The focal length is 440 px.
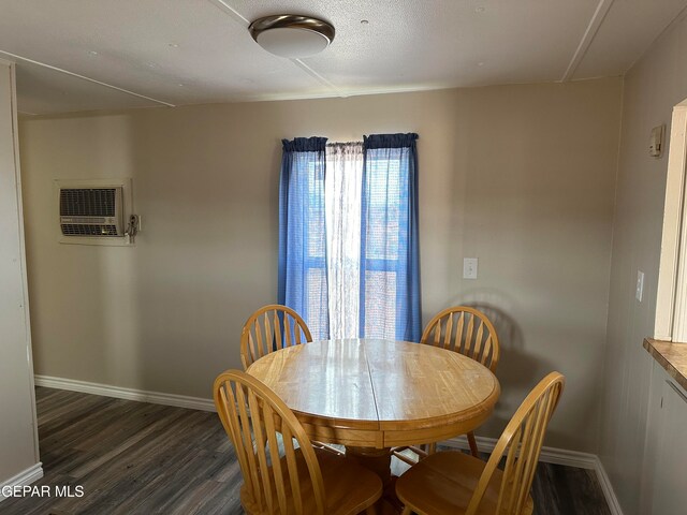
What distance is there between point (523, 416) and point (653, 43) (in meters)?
1.74

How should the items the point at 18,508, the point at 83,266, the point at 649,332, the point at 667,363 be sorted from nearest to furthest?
the point at 667,363
the point at 649,332
the point at 18,508
the point at 83,266

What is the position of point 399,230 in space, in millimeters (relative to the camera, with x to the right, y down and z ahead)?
(351, -171, 2754)

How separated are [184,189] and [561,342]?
8.86ft

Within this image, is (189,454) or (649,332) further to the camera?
(189,454)

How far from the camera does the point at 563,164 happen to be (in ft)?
8.23

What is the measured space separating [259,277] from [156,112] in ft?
4.67

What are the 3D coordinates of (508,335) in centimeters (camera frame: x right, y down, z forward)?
(100, 47, 267)

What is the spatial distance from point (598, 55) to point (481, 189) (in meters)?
0.87

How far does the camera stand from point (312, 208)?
9.52 ft

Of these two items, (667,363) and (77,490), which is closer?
(667,363)

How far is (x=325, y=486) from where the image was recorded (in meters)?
1.66

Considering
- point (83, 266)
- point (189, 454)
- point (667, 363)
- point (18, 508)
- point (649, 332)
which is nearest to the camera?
point (667, 363)

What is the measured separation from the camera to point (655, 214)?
71.7 inches

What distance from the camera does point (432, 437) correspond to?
1530 millimetres

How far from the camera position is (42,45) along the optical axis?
2037 mm

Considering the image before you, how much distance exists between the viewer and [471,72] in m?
2.36

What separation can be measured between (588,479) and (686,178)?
1758 mm

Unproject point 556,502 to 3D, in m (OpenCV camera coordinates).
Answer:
(1.10, 1.26, 2.27)

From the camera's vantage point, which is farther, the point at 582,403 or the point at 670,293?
the point at 582,403

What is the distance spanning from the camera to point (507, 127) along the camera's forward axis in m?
2.58

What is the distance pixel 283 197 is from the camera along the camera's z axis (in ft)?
9.54

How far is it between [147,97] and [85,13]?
1.29 meters
